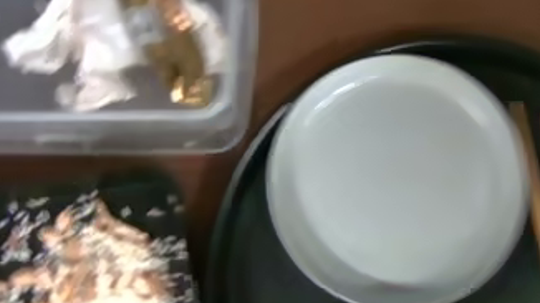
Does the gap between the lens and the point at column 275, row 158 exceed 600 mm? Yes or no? no
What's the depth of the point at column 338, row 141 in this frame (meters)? 0.403 m from the camera.
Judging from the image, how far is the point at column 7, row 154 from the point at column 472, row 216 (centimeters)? Just about 34.6 cm.
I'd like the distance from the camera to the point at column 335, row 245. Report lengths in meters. Close to 0.393 m.
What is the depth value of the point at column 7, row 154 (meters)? Its depth is about 0.432 m.
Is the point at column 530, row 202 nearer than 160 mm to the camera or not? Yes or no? no
